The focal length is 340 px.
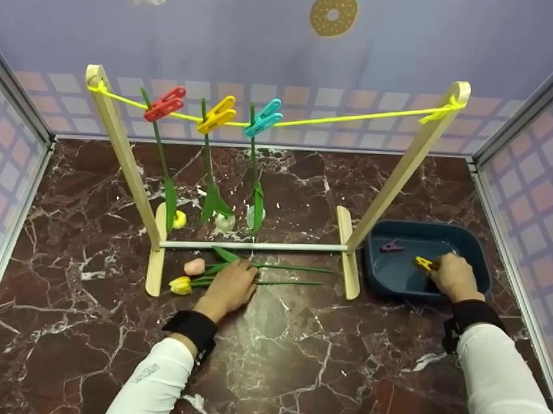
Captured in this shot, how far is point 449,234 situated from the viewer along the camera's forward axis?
2.747 ft

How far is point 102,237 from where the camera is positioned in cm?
73.3

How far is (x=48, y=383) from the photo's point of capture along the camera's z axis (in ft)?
1.901

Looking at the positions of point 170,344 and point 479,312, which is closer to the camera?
point 170,344

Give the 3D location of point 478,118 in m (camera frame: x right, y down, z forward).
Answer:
(0.501, -0.222, 0.900)

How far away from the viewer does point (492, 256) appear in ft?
2.726

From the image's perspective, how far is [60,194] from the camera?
0.773 meters

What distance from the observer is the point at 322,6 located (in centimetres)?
64.4

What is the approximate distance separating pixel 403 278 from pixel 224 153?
527 millimetres

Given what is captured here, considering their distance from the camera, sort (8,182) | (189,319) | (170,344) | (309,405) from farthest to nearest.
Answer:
1. (8,182)
2. (309,405)
3. (189,319)
4. (170,344)

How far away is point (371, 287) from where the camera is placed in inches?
29.81

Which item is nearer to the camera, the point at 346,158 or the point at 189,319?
the point at 189,319

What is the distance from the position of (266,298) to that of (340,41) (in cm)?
54.9

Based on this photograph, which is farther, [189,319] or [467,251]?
[467,251]

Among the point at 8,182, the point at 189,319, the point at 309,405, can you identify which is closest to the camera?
the point at 189,319

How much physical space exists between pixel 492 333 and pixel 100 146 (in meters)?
0.926

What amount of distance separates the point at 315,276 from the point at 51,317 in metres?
0.554

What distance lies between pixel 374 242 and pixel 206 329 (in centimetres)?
44.6

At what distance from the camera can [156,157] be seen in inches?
34.10

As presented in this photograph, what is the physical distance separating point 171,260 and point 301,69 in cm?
50.8

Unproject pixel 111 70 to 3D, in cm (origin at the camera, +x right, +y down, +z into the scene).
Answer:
(-37.2, -30.9, 73.4)

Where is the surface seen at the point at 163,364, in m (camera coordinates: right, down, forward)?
(-0.156, 0.217, 0.450)

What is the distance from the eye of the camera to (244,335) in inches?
26.37
